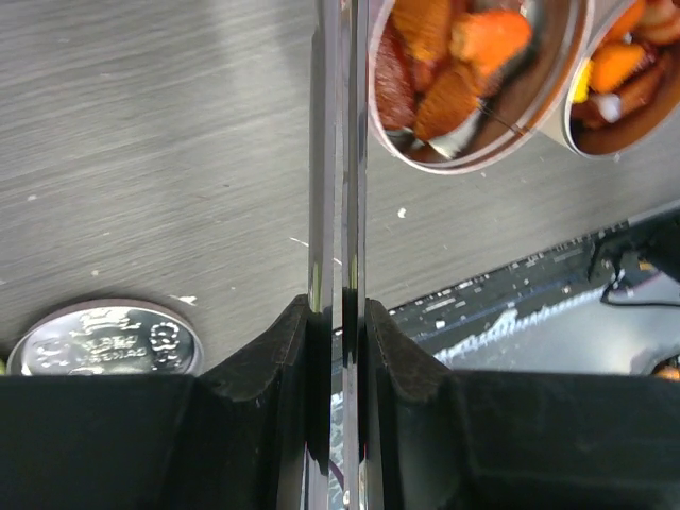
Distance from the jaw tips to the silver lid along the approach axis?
74 millimetres
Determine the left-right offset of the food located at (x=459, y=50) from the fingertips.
right by 69 millimetres
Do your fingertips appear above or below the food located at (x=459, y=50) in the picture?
below
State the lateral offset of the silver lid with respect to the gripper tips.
left by 183 millimetres
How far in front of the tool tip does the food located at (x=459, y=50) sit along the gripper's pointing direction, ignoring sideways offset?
161 millimetres
